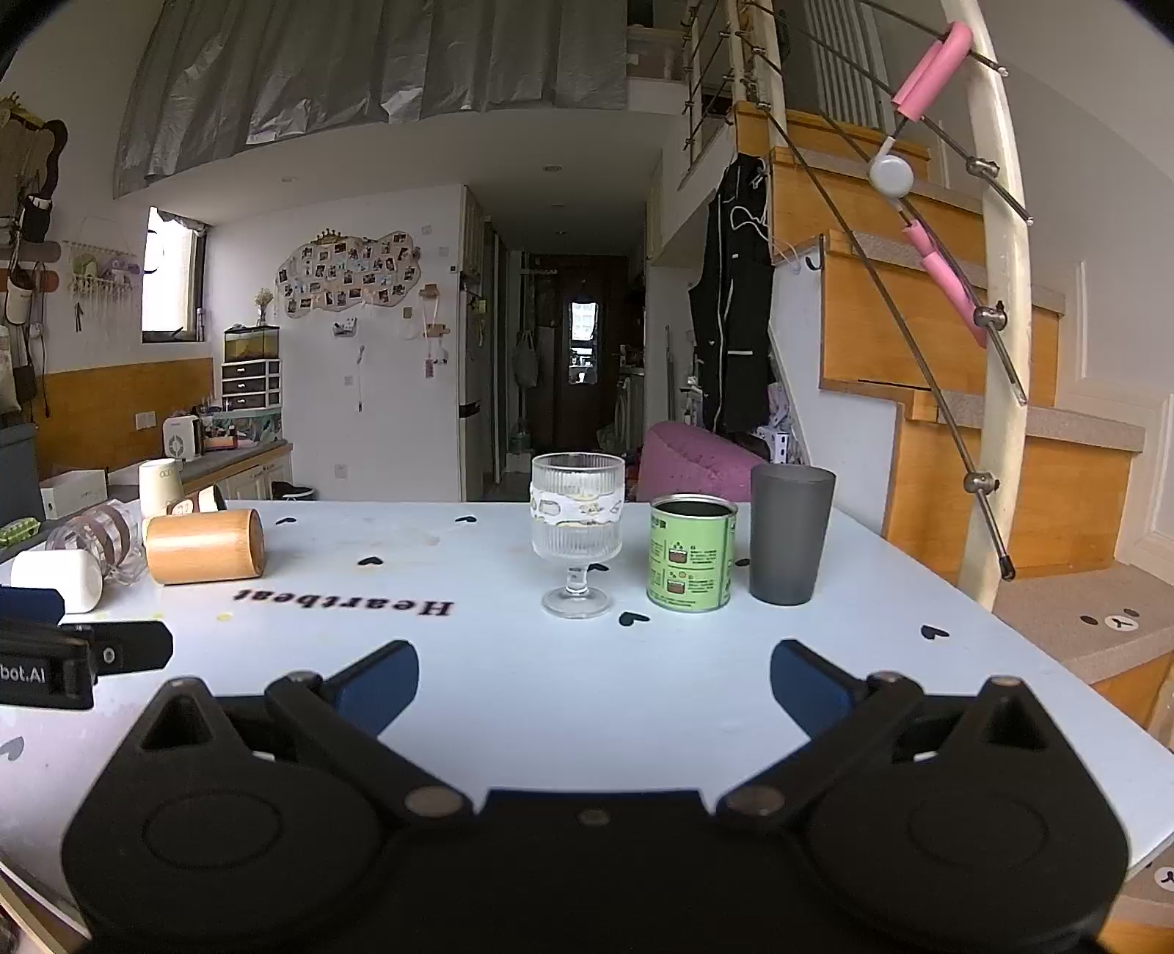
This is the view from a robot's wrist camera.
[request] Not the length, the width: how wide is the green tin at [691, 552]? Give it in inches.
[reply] 2.8 in
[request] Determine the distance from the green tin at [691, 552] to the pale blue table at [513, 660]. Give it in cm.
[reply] 16.1 cm
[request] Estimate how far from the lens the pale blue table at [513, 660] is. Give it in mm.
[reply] 364 mm
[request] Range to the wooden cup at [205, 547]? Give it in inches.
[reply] 16.6 in
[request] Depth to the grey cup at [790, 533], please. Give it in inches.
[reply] 16.9 in
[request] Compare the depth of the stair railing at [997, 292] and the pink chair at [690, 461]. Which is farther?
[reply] the pink chair
